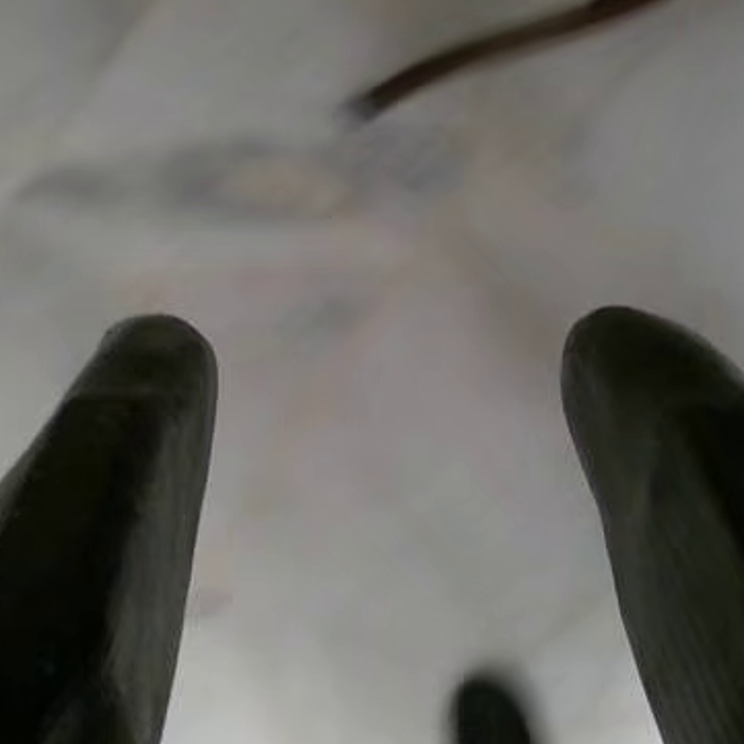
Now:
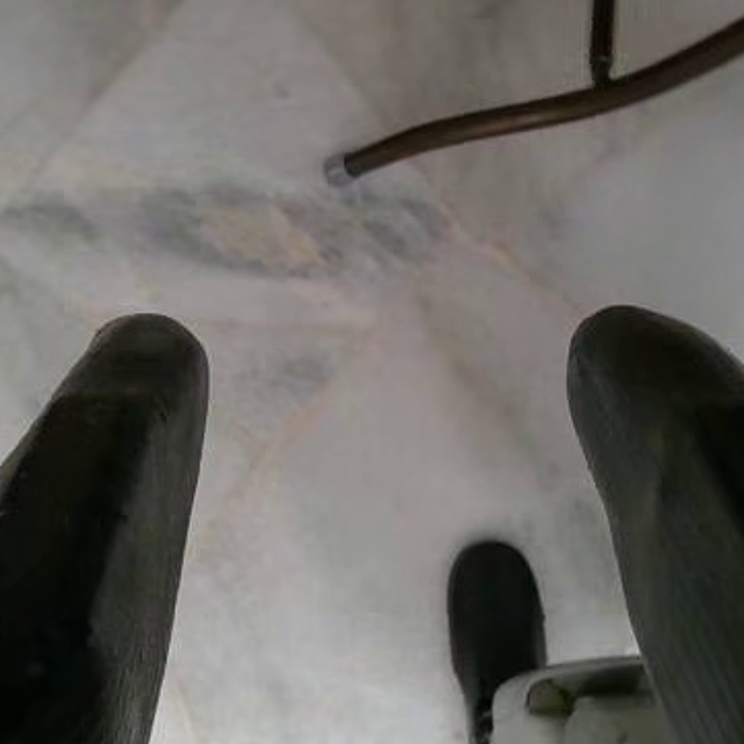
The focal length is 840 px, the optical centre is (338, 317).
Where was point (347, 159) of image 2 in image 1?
[362, 99]
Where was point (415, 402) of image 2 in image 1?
[453, 337]
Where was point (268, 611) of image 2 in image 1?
[326, 557]
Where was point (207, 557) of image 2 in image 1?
[259, 510]
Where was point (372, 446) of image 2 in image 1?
[414, 384]
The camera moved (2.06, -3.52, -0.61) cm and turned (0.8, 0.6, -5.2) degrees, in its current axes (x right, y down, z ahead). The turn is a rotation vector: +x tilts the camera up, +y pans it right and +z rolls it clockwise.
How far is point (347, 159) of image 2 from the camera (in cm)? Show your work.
In image 1: (362, 99)
Lens distortion: small
Corrected for the turn = (362, 99) rotated by (-0.8, -0.6, 5.2) degrees = (372, 114)
Shift in y = 114 - 159 = -45 px
Pixels from centre = 114 - 317 = -203 px
Depth = (focal length × move down - pixels from centre × move ahead) / shift = (840 × (-3.52) - (-203) × (-0.61)) / (-45) = (-2956.8 - 123.83) / (-45) = -3080.63 / (-45) = 68.5 cm
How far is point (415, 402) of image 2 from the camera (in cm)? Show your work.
In image 1: (453, 337)
Lens distortion: small
Corrected for the turn = (453, 337) rotated by (-0.8, -0.6, 5.2) degrees = (441, 359)
Shift in y = 359 - 402 = -43 px
Pixels from centre = 359 - 317 = 42 px
Depth = (focal length × move down - pixels from centre × move ahead) / shift = (840 × (-3.52) - 42 × (-0.61)) / (-43) = (-2956.8 - (-25.62)) / (-43) = -2931.18 / (-43) = 68.2 cm
